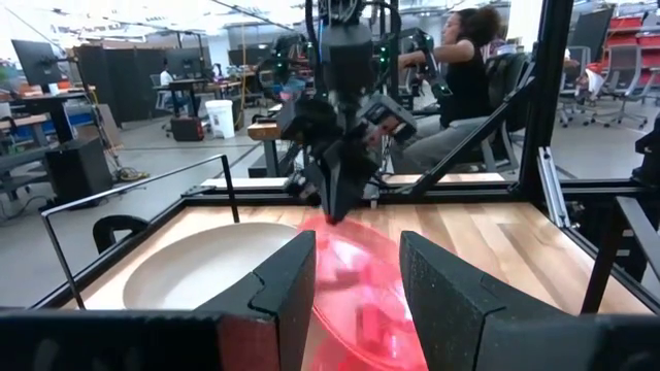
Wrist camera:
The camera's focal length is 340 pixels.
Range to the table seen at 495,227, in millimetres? About 594 mm from the camera.
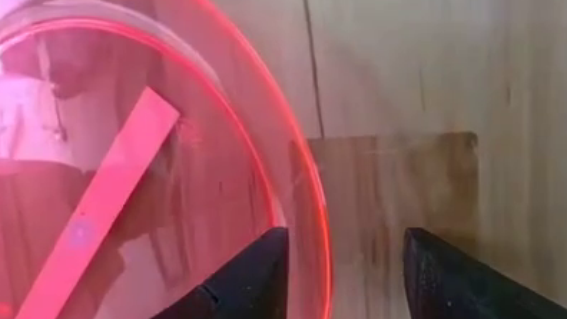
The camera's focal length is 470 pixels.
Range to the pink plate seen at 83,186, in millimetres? About 144 mm from the camera.
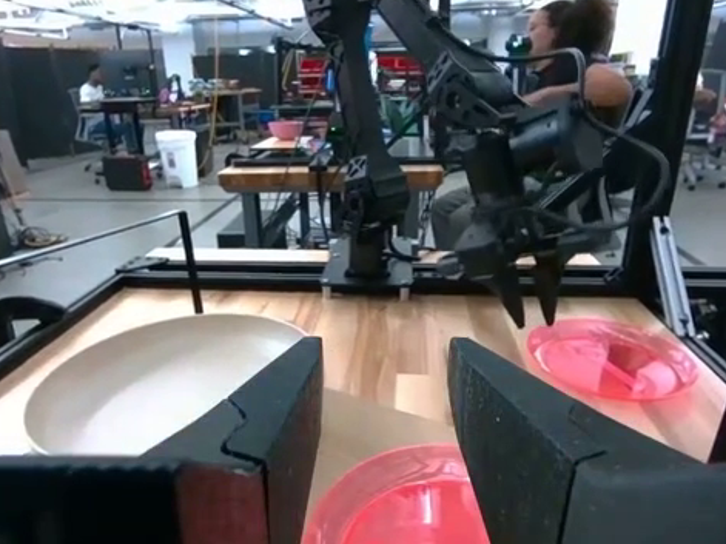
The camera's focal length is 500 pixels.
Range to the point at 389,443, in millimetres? About 355 mm from the camera.
